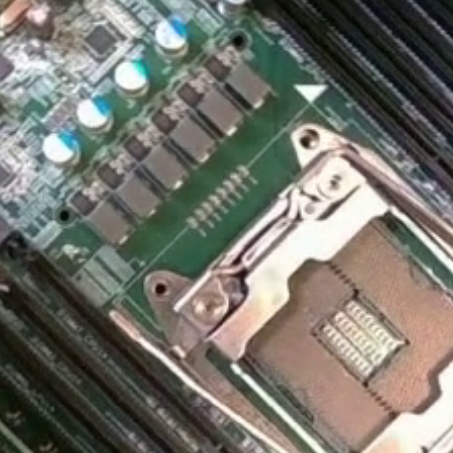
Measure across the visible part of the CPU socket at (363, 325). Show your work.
Real span ≈ 6.7 cm
Edge pixels: (265, 430), (442, 243)
Span in the image = √((442 - 265)² + (430 - 243)²) = 257 px
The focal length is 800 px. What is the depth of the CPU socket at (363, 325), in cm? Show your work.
Depth = focal length · real span / span in the image = 800 · 6.7 / 257 = 20.9 cm
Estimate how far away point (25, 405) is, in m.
0.21
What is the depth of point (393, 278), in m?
0.21
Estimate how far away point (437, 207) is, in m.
0.21
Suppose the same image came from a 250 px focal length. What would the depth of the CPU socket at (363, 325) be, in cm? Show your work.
Depth = focal length · real span / span in the image = 250 · 6.7 / 257 = 6.5 cm
